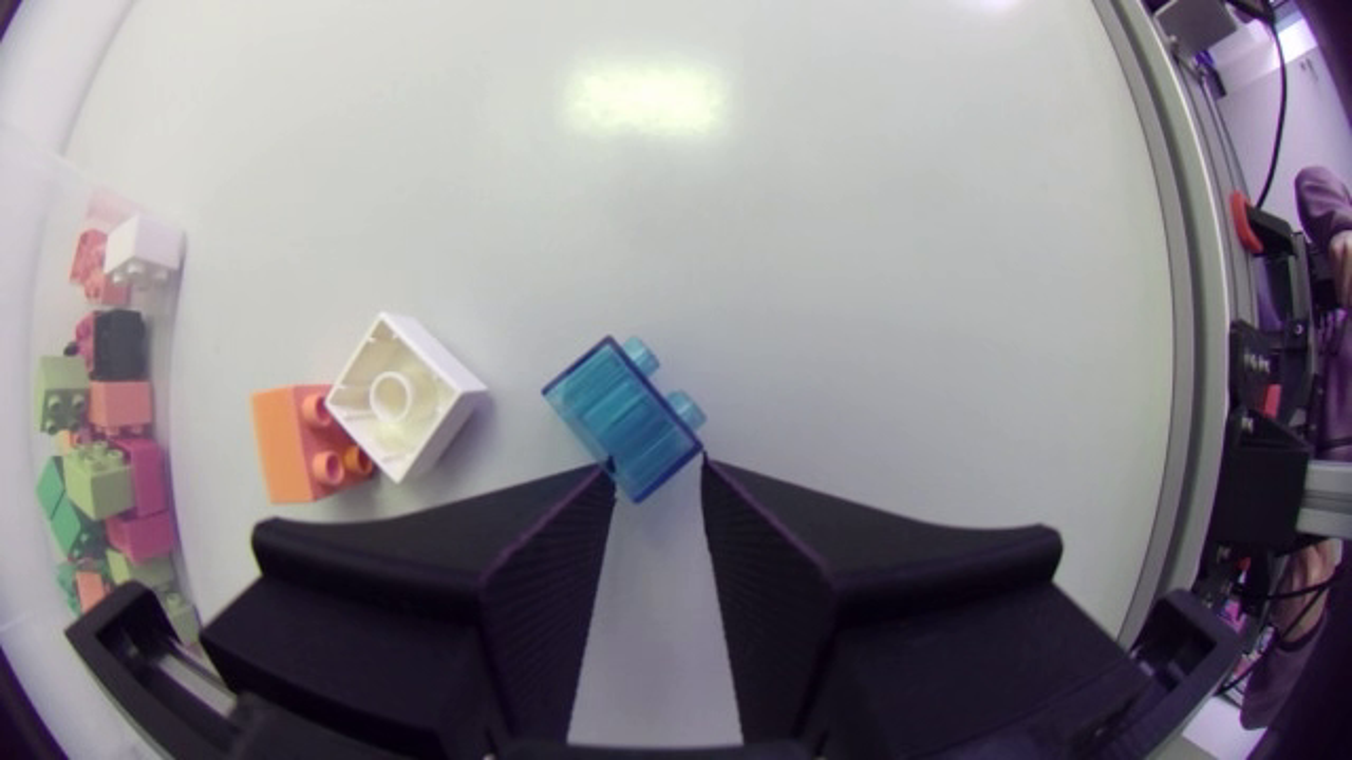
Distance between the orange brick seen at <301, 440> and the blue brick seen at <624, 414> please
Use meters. 0.087 meters
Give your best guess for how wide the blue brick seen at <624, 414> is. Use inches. 0.7 inches
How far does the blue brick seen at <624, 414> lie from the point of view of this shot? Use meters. 0.097 meters
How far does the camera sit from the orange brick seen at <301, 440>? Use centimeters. 9.8 centimeters
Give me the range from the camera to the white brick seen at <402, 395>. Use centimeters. 11.1 centimeters
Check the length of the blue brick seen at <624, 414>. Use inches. 1.2 inches
